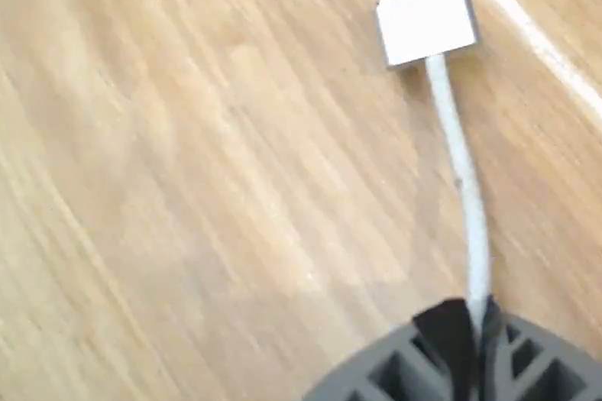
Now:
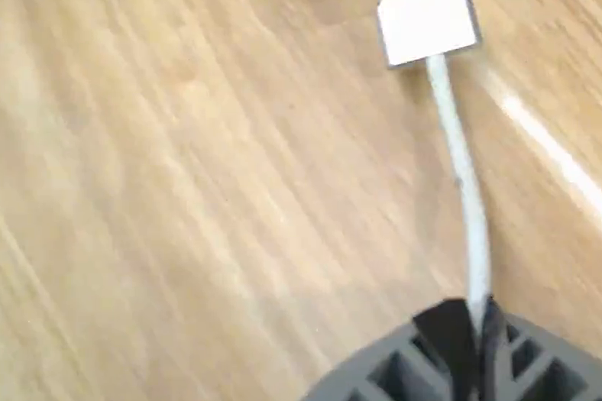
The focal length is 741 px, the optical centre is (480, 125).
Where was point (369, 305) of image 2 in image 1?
[424, 265]
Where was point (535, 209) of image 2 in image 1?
[587, 170]
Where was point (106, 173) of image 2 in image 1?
[157, 136]
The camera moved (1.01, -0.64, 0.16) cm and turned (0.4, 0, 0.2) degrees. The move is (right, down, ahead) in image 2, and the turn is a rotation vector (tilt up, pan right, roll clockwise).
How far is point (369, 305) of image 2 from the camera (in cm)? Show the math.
Same point in image 1: (424, 265)
Lens distortion: small
With the camera's turn undone = (424, 265) rotated by (-0.4, 0, -0.2) degrees = (424, 271)
Parallax in x = 424 - 369 = 55 px
Pixels from centre = 424 - 480 = -56 px
Depth = (focal length * move right - pixels from centre * move ahead) / parallax = (741 * 1.01 - (-56) * 0.16) / 55 = (748.41 - (-8.96)) / 55 = 757.37 / 55 = 13.8 cm
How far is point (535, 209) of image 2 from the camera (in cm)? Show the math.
Same point in image 1: (587, 170)
Lens distortion: small
With the camera's turn undone = (587, 170) rotated by (-0.4, 0, -0.2) degrees = (587, 175)
Parallax in x = 587 - 535 = 52 px
Pixels from centre = 587 - 480 = 107 px
Depth = (focal length * move right - pixels from centre * move ahead) / parallax = (741 * 1.01 - 107 * 0.16) / 52 = (748.41 - 17.12) / 52 = 731.29 / 52 = 14.1 cm
